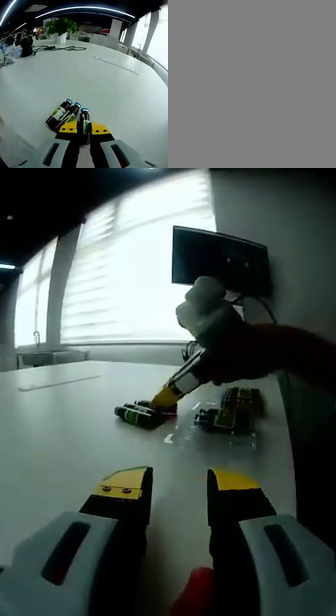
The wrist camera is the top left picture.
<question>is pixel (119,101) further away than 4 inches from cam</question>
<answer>Yes.</answer>
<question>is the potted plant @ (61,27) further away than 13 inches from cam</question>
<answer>Yes.</answer>
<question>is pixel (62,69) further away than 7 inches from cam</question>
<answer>Yes.</answer>
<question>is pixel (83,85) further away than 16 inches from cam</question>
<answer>No.</answer>
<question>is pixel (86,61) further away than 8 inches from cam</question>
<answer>Yes.</answer>
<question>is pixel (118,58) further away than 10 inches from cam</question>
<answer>Yes.</answer>
